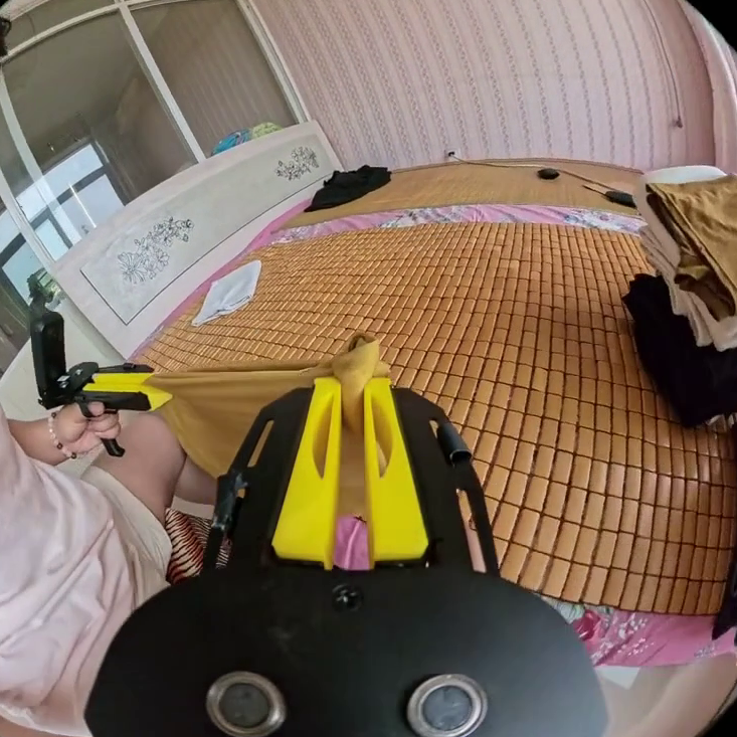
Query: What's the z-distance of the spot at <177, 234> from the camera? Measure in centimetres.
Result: 101.1 cm.
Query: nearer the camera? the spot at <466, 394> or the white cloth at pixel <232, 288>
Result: The spot at <466, 394>.
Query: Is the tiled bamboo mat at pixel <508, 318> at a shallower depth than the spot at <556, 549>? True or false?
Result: False.
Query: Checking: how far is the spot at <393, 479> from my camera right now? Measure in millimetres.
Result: 74 mm.
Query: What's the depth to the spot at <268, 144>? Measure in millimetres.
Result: 1254 mm.
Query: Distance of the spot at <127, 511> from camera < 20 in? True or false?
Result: True.
